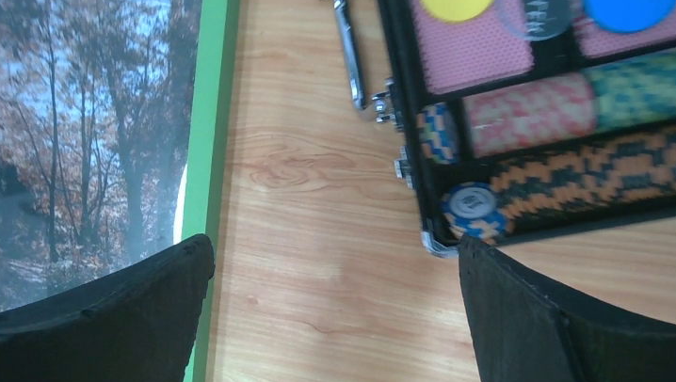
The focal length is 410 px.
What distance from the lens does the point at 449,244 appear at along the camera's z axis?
0.827 ft

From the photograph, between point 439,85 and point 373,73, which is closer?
point 439,85

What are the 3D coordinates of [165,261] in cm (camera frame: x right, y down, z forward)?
(-4.9, 2.0, 11.5)

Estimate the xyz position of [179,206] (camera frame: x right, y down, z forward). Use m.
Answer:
(-0.125, 0.012, 0.321)

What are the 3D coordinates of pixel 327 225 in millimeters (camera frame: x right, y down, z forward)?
(-8, 26, 305)

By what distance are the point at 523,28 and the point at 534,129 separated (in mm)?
69

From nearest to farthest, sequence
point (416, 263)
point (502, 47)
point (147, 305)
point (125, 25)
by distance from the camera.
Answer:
point (147, 305) → point (502, 47) → point (416, 263) → point (125, 25)

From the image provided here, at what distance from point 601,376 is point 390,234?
0.232 m

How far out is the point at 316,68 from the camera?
1.002 ft

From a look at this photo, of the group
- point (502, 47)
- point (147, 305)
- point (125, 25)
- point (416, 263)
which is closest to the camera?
point (147, 305)

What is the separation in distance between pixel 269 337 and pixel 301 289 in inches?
1.86

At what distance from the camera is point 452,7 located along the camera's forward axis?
10.13 inches

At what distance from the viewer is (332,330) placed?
0.998 feet

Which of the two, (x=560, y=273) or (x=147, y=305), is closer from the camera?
(x=147, y=305)

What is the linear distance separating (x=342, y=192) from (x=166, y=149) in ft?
0.477

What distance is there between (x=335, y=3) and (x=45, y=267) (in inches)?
12.85

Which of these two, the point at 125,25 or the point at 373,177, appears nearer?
the point at 373,177

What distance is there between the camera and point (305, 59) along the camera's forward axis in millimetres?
307

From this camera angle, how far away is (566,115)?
0.744 feet

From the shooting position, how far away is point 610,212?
9.25 inches

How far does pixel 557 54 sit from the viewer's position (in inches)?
9.83

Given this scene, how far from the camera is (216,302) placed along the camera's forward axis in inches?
12.79

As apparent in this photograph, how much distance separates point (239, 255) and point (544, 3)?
0.276 meters
